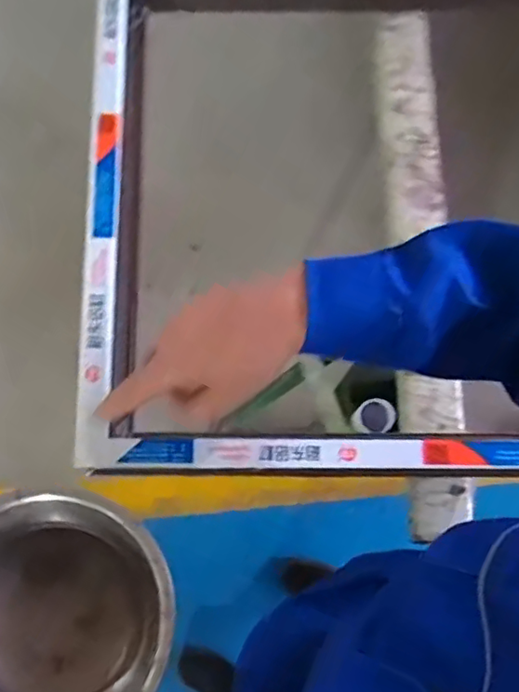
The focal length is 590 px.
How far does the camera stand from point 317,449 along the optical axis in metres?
0.58

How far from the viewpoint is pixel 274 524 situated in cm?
130.1

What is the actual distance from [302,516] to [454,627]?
1.07m

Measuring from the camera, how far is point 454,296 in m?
0.40

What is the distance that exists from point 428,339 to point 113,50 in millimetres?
545

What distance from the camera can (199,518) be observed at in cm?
129.4

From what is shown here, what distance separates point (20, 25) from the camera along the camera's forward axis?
1929mm

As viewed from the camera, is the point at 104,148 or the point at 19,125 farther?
the point at 19,125

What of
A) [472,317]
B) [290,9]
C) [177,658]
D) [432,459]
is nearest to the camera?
[472,317]

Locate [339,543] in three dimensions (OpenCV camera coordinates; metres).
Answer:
(0.181, 0.455, 1.296)

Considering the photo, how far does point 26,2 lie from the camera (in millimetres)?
1913

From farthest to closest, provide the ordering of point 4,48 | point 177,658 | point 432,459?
1. point 4,48
2. point 177,658
3. point 432,459

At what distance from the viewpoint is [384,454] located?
0.58m

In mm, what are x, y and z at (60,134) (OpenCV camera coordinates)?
(-668, -686, 2058)

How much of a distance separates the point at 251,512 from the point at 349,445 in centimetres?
78.0

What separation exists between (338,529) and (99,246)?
90.7cm

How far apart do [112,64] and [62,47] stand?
1.47 metres

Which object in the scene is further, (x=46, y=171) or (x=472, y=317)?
(x=46, y=171)

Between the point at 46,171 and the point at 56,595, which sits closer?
the point at 56,595

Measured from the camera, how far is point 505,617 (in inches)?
9.53

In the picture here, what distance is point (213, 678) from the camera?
1211 mm

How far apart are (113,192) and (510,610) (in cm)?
58.6

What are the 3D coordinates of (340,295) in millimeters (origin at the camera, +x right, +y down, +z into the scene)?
(52, -29, 392)
